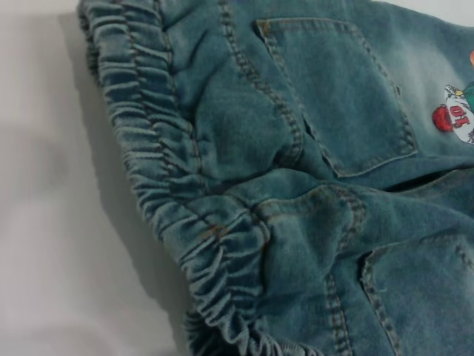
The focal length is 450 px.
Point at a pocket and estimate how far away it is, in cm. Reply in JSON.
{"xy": [346, 94], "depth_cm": 30.7}
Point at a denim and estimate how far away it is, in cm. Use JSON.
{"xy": [297, 178], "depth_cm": 23.4}
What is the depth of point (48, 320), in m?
0.174
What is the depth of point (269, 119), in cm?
22.9
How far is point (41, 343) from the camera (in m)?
0.170
